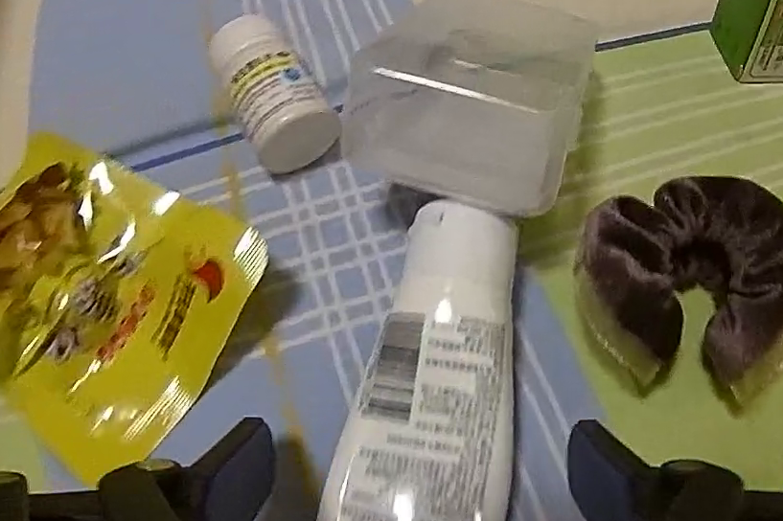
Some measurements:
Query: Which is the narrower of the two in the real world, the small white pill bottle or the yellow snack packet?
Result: the small white pill bottle
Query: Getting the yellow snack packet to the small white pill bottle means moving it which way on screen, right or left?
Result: right
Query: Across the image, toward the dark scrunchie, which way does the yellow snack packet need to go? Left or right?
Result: right
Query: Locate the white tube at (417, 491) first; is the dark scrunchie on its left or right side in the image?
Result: right
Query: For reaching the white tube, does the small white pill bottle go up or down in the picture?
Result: down
